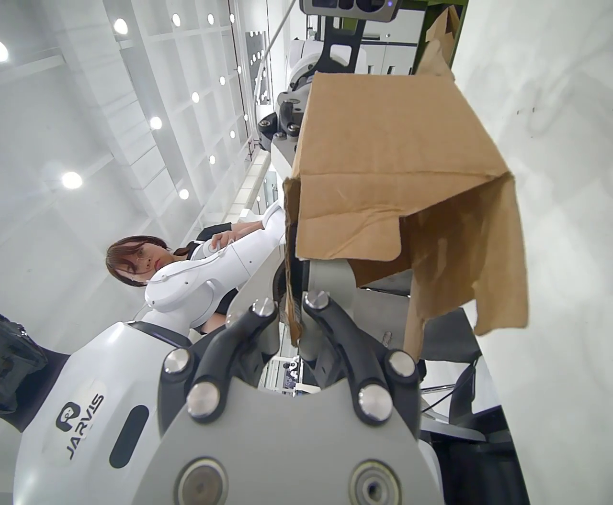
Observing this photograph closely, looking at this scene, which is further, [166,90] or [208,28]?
[208,28]

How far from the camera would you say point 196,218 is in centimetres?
489.3

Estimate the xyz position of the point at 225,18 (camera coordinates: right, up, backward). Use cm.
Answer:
(-175.1, 497.4, -485.6)

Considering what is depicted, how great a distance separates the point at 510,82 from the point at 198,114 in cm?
558.3

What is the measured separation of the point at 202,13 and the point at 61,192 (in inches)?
172.17

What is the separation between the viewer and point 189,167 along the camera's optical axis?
4469mm

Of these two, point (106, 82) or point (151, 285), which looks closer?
point (151, 285)

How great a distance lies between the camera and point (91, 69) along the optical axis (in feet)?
9.648

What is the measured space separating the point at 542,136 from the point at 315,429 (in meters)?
0.309

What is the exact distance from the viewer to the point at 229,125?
18.066 ft

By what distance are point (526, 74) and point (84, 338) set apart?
196.91 inches

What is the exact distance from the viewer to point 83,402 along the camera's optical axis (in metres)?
0.250

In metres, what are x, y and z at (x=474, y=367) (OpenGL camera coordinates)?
(0.482, -0.366, -0.602)

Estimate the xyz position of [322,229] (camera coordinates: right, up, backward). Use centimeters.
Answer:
(0.7, 0.3, -8.4)

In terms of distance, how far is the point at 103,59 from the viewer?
3.061 m

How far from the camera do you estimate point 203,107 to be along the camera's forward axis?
475.4cm

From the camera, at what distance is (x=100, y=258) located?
3.398m

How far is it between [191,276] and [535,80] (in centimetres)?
56.8

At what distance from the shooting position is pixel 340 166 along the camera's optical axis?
0.090 metres

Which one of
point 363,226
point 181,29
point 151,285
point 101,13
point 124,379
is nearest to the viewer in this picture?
point 363,226

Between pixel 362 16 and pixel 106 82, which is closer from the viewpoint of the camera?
pixel 362 16

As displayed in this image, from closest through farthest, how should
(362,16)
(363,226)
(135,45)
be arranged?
1. (363,226)
2. (362,16)
3. (135,45)

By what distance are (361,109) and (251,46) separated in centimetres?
674.4
